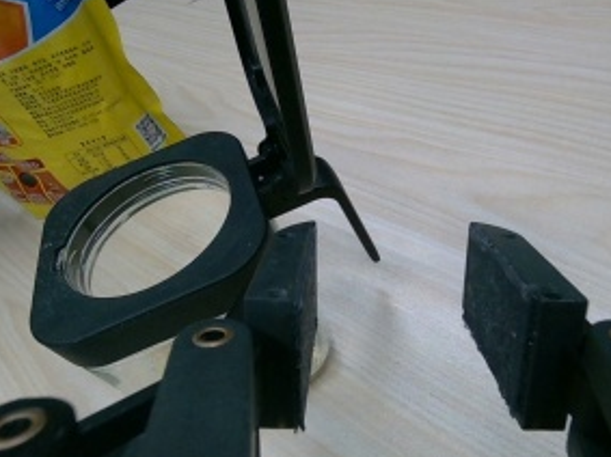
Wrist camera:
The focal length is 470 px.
[request] Work out how far the jar located at [147, 257] is from the camera's viewpoint.
[reply] approximately 267 millimeters
[request] Work out how far the spot at pixel [132, 18] is from the camera's viewpoint.
[reply] approximately 521 millimeters
[request] Work out how far the spot at pixel [14, 179] is from the camera's viewpoint.
[reply] approximately 285 millimeters
